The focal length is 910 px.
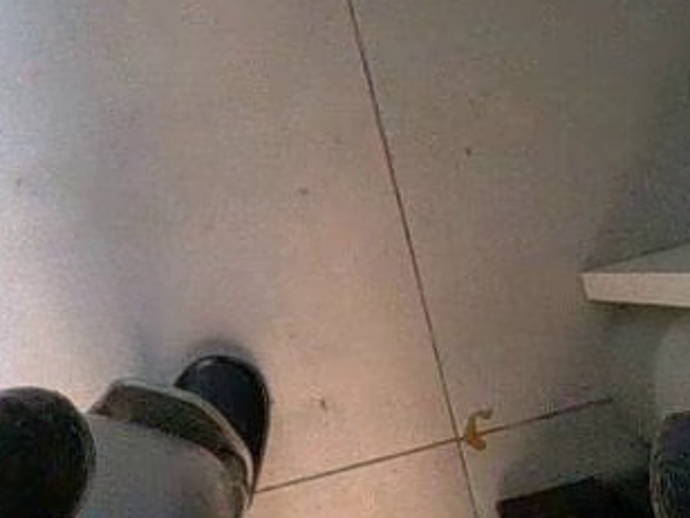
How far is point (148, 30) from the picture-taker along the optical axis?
0.555 metres

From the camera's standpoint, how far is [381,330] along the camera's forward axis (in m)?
0.576

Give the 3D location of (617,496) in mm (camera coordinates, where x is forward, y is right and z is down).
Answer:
(590, 177, 156)

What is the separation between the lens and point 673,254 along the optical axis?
1.840 ft

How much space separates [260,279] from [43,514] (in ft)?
1.583

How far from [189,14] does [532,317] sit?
0.285m

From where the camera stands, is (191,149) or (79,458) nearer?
(79,458)

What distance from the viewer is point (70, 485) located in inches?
3.66

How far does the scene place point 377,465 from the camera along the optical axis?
1.881ft

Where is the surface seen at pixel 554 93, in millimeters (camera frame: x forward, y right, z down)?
(580, 129, -102)

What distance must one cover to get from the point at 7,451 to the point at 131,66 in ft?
1.651

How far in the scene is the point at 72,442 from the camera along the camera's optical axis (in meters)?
0.095

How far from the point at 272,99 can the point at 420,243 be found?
0.128 m

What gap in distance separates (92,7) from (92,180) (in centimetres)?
10.3

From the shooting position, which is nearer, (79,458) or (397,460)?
(79,458)

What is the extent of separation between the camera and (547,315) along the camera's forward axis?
1.926ft

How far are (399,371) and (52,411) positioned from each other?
49.0 centimetres

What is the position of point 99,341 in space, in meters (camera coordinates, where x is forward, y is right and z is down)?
(0.558, -0.155, 0.052)

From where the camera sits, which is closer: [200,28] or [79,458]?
[79,458]

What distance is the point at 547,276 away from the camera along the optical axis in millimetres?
586

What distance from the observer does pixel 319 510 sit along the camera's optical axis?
0.569 meters
